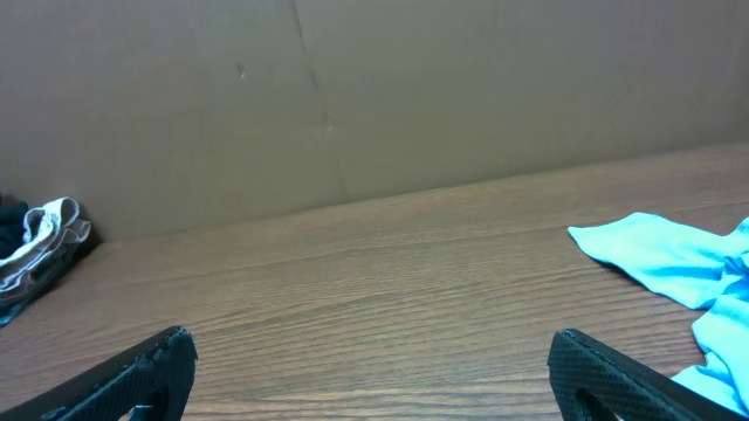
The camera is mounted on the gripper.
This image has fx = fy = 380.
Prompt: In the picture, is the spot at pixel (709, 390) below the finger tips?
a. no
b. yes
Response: b.

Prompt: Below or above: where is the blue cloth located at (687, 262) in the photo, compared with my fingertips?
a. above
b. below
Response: a.

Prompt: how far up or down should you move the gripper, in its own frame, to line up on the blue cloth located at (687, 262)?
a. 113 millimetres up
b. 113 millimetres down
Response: b.

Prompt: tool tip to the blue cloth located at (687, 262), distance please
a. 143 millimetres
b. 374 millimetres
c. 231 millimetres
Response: b.

